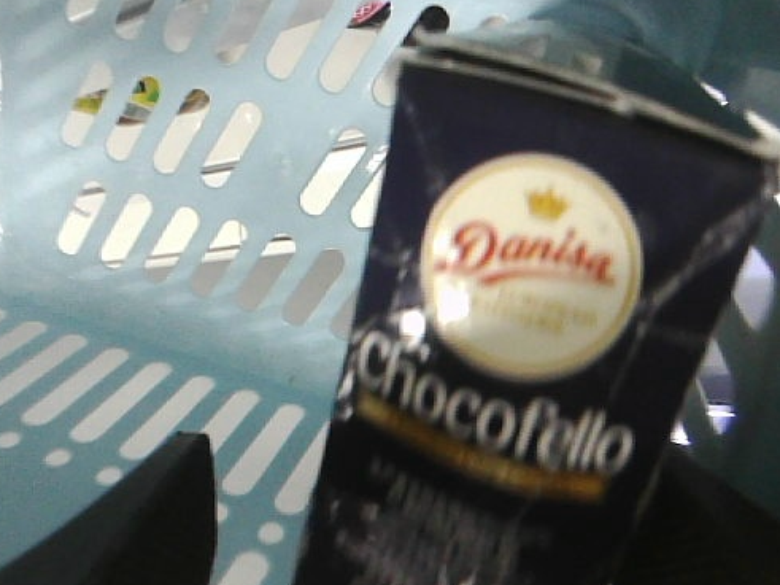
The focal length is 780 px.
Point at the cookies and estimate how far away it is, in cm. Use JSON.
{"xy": [528, 396], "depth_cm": 8.6}
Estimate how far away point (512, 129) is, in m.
0.078
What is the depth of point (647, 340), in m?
0.086
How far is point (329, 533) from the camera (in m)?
0.096
